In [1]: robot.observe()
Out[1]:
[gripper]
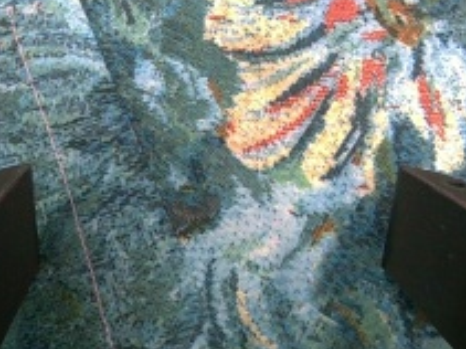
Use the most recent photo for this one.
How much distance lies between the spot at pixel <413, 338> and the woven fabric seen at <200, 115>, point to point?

I get 0.067 metres.

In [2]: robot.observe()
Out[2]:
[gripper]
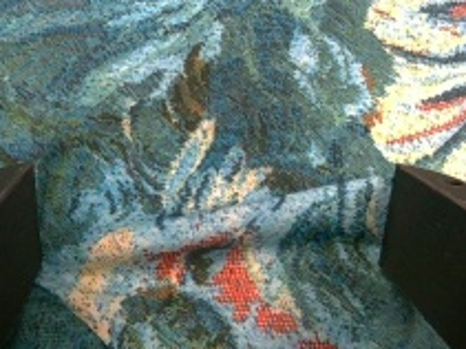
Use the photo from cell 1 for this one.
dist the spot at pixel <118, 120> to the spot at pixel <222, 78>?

approx 0.028 metres

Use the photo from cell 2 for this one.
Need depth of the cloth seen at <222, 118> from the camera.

Maybe 0.104 metres.

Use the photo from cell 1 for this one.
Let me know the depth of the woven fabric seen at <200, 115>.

Somewhere near 0.115 metres.

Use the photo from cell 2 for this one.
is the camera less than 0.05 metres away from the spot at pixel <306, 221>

No

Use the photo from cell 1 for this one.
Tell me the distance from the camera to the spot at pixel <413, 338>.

About 0.105 metres.

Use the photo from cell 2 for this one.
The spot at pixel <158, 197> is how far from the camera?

0.096 metres or so.

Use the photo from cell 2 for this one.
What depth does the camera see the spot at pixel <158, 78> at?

It's about 0.109 metres away.

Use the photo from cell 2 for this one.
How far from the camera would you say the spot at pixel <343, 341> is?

It's roughly 0.091 metres from the lens.

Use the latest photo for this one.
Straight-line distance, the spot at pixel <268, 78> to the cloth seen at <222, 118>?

They're about 0.017 metres apart.

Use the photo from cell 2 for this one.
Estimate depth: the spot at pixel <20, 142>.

Estimated at 0.098 metres.

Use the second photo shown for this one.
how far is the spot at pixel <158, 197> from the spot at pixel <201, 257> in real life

I'd say 0.015 metres.

